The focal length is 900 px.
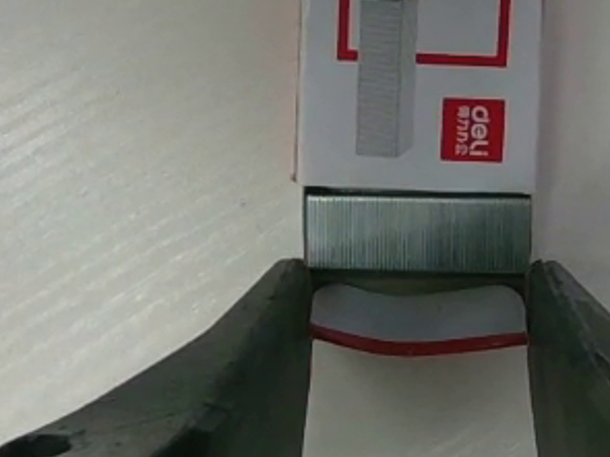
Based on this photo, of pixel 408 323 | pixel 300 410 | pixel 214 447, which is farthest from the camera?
pixel 408 323

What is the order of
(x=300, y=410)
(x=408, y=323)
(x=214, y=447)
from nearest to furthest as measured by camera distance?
1. (x=214, y=447)
2. (x=300, y=410)
3. (x=408, y=323)

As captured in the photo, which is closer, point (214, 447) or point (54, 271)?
point (214, 447)

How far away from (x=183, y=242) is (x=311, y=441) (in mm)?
41

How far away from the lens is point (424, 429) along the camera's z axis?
6.14 inches

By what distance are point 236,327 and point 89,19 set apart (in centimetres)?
6.8

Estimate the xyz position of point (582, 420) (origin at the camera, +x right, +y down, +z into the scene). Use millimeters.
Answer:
(28, 20, 89)

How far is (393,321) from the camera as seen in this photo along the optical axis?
14.4 cm

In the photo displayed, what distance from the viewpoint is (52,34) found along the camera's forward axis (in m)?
0.154

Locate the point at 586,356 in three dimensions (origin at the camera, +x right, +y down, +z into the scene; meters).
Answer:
(0.031, 0.014, 0.096)

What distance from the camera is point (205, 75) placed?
153mm

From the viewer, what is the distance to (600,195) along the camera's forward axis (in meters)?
0.149

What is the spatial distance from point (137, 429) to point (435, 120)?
72 mm

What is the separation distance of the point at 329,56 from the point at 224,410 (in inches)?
2.60

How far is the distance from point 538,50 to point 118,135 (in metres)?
0.071

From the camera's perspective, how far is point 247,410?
3.50 inches

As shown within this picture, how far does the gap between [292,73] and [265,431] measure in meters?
0.072

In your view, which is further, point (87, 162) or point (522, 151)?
point (87, 162)

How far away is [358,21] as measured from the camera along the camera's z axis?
0.134m

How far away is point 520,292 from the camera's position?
143 millimetres

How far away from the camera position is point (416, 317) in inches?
5.67

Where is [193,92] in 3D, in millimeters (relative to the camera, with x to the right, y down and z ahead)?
(-18, -23, 153)

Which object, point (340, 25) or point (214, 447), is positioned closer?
point (214, 447)
